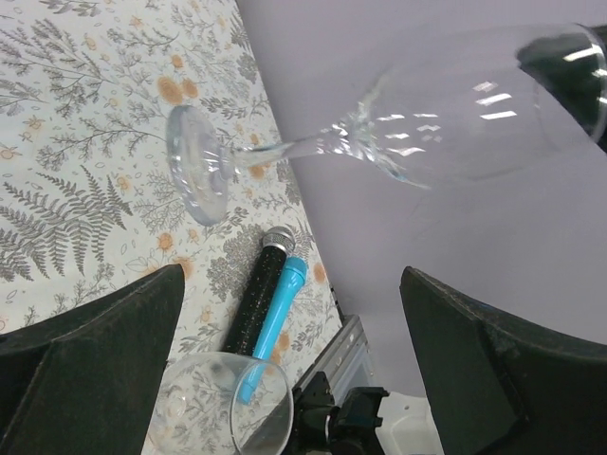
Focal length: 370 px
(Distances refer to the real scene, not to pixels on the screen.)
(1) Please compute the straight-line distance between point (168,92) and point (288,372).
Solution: 0.444m
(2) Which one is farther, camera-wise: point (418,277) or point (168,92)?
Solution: point (168,92)
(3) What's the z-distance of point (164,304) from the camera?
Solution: 0.129m
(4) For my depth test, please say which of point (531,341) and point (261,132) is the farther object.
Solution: point (261,132)
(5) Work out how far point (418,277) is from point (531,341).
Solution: 0.057m
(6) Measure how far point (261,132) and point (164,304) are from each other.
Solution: 0.570m
